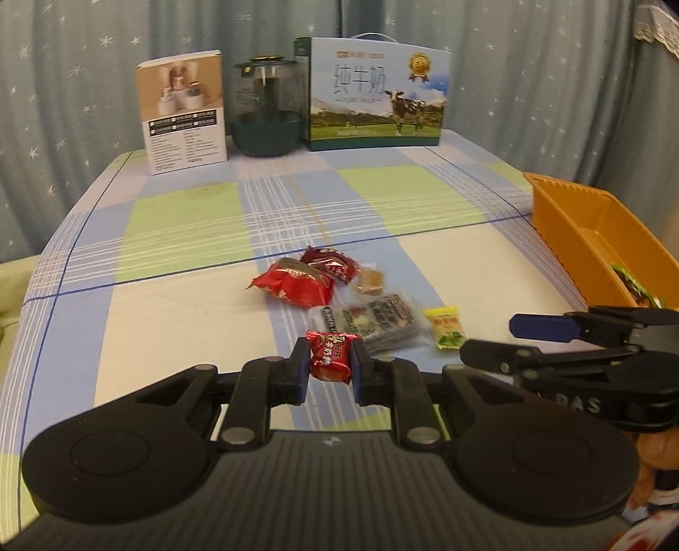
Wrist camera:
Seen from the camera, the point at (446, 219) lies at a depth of 36.9 cm.
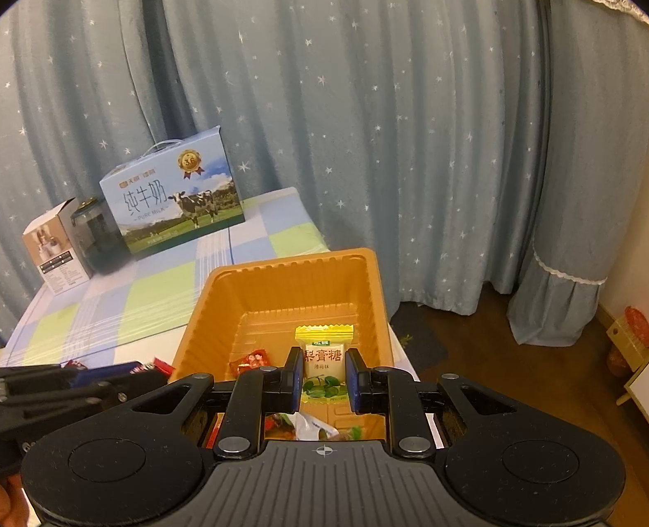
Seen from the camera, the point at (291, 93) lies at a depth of 70.6 cm.
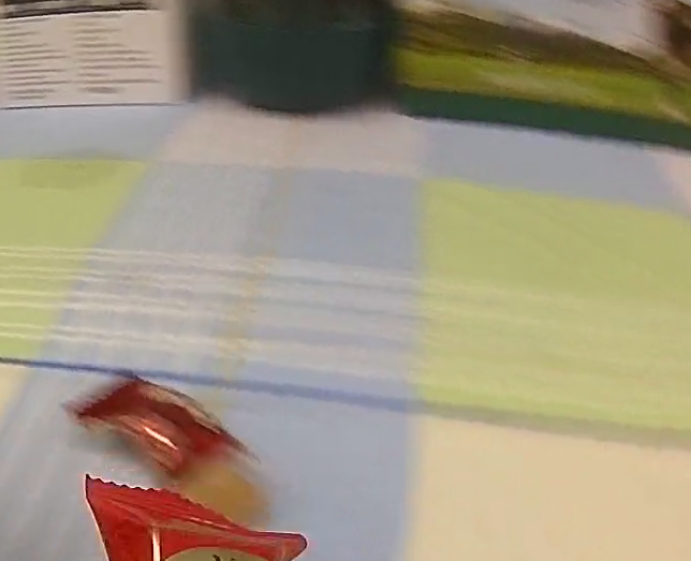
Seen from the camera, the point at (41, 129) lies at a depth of 47.7 cm.
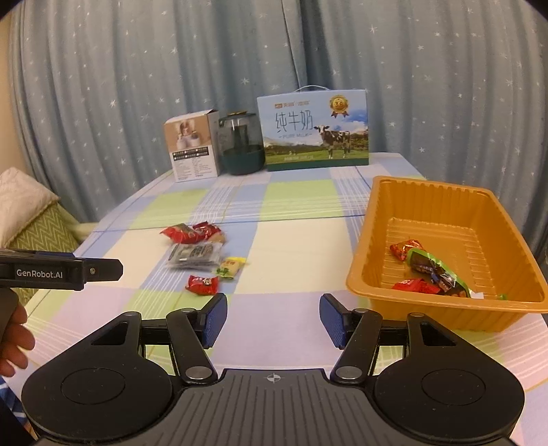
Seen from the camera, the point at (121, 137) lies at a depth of 85.9 cm.
